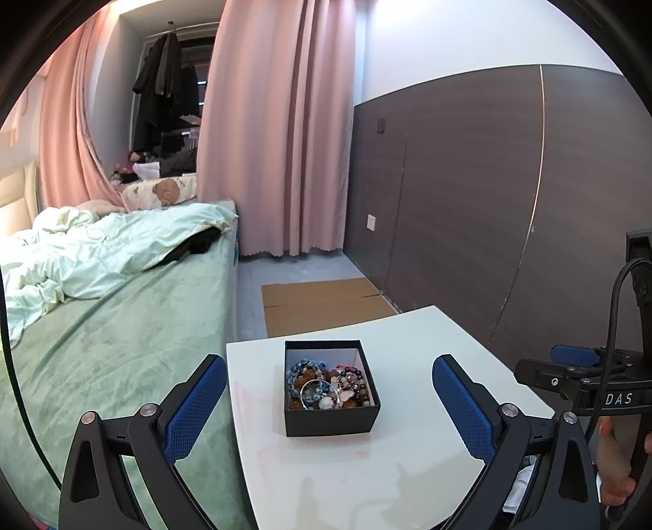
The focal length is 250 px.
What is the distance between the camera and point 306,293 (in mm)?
1422

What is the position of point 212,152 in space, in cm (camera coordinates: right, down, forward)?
(-74.7, -84.6, 134.4)

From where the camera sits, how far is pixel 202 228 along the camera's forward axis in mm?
749

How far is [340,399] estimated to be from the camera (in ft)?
0.95

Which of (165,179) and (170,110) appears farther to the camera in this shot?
(170,110)

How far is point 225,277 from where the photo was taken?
633mm

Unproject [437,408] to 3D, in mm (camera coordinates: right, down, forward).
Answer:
(152, 174, 296)

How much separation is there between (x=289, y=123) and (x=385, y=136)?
2.050 ft

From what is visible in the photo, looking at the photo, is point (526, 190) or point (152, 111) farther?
point (152, 111)

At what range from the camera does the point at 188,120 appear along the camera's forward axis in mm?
1323

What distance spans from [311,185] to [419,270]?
95.0cm

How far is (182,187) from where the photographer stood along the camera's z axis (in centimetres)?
143.2

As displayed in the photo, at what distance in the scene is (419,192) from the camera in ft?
3.39

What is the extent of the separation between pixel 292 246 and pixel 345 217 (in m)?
0.45

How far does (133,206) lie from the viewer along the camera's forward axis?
1320 mm

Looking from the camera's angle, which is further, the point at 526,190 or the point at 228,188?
the point at 228,188

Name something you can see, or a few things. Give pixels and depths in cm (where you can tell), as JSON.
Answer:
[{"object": "black braided cable", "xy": [611, 326]}, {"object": "open black box", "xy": [331, 422], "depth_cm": 24.5}, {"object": "white table", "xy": [408, 469], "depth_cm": 21.7}]

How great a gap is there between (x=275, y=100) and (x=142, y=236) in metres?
1.20
